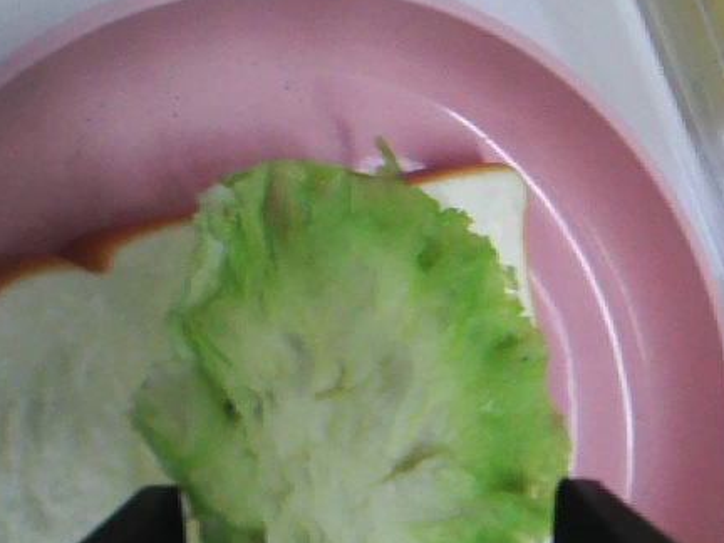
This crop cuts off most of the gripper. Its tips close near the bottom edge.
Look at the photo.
How far off is the bread near column 34, row 444 from the fingertips in each gripper direction? (in cm) Use a full sentence.

Seen from the gripper's frame, the fingertips reach the bread near column 34, row 444 by moving 5.6 cm to the left, 0.3 cm up and 2.5 cm forward.

